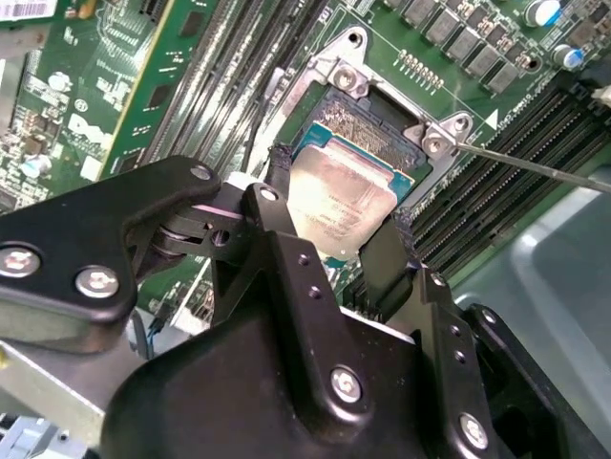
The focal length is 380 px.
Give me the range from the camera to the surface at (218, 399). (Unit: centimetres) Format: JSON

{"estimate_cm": 5.6}

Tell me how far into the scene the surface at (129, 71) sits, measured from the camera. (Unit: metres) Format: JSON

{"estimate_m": 0.155}

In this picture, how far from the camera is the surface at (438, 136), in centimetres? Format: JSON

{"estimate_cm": 15.5}

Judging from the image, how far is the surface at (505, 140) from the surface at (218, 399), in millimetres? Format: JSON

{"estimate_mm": 149}

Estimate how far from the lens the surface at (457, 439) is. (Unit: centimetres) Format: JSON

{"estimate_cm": 6.3}

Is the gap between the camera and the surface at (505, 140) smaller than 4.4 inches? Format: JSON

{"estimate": false}

